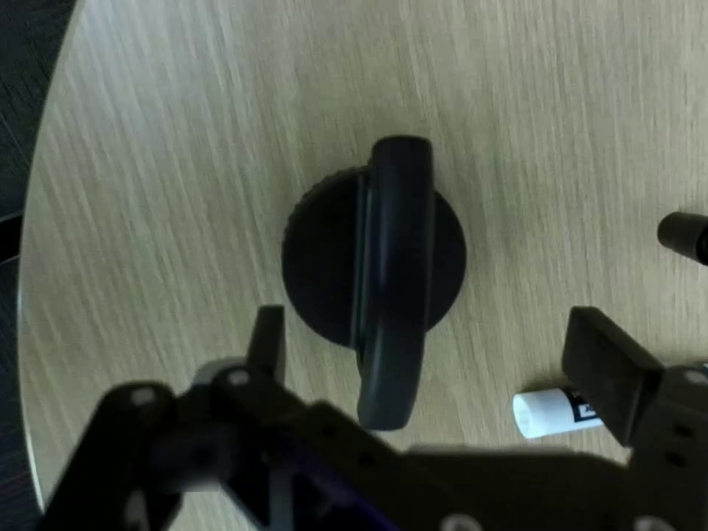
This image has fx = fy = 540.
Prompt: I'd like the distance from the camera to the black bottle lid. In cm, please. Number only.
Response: 14.7

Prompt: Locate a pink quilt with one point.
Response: No pink quilt in view.

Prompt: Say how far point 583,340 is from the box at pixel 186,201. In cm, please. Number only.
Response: Box not found.

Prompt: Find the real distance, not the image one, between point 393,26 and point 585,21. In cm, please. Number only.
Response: 7.0

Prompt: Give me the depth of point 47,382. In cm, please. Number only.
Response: 20.9

